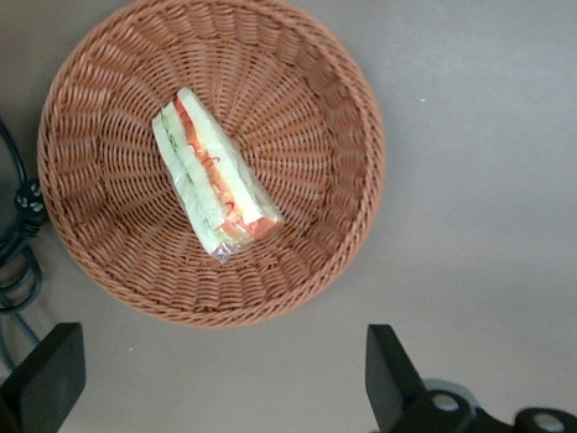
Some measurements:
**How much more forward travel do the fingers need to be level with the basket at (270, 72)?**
28.7 centimetres.

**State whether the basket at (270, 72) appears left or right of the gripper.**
Right.

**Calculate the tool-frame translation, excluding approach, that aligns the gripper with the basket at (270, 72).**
1.9 centimetres right and 10.0 centimetres up.

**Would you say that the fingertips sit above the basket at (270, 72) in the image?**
No.

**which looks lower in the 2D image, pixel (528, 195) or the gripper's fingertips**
The gripper's fingertips.

